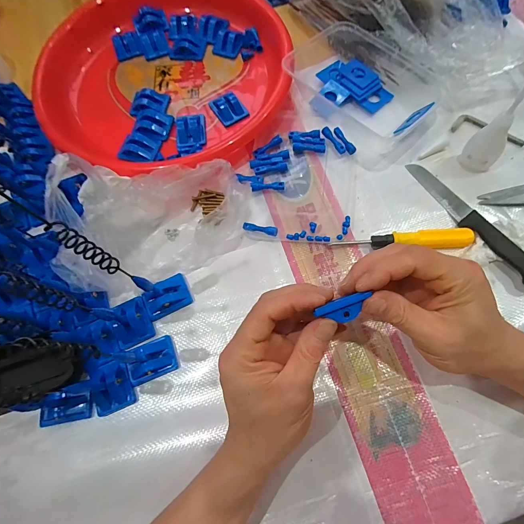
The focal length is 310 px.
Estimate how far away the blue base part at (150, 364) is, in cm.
28.3
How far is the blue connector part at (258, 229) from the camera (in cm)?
32.2
